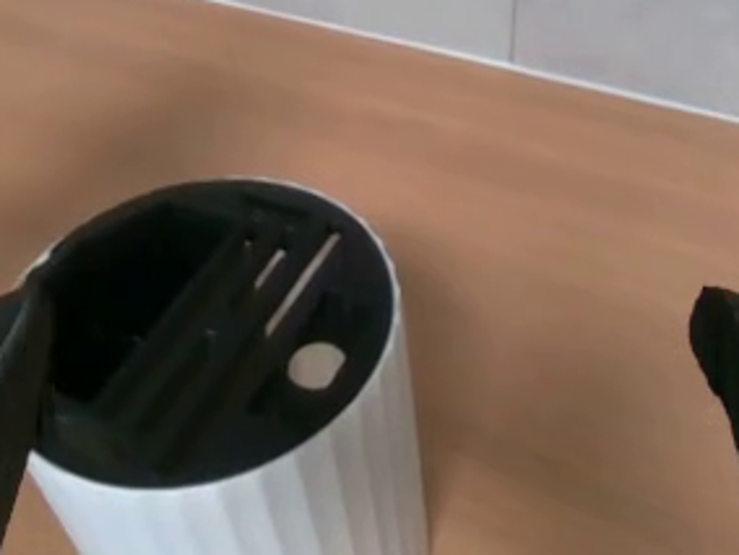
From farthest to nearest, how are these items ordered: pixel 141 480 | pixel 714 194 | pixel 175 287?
pixel 714 194
pixel 175 287
pixel 141 480

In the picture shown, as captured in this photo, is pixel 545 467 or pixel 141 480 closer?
pixel 141 480

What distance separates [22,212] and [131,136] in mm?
116

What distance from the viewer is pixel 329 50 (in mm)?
793

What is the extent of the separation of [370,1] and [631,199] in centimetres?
30.9

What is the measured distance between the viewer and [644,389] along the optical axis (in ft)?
1.646

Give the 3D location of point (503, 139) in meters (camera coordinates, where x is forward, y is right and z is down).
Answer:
(0.678, 0.103, -0.107)

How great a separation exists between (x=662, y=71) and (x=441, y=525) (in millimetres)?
413

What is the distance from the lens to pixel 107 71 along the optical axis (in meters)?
0.806

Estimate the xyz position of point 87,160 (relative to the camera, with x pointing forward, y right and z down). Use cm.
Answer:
(70.6, -23.7, -9.8)

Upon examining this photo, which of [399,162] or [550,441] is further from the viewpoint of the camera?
[399,162]

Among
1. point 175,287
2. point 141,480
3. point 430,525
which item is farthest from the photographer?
point 430,525

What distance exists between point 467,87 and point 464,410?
0.333 meters

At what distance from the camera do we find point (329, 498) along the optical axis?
0.925 ft

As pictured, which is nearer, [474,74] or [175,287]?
[175,287]

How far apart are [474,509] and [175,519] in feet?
0.765

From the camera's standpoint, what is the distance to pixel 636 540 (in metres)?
0.436

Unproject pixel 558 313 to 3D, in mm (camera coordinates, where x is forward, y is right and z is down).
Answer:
(547, 118, 23)

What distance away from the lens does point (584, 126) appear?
26.83 inches

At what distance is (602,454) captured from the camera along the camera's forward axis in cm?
47.2

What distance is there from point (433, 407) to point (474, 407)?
2.4 centimetres

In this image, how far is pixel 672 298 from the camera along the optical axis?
0.549m

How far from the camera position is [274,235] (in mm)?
324
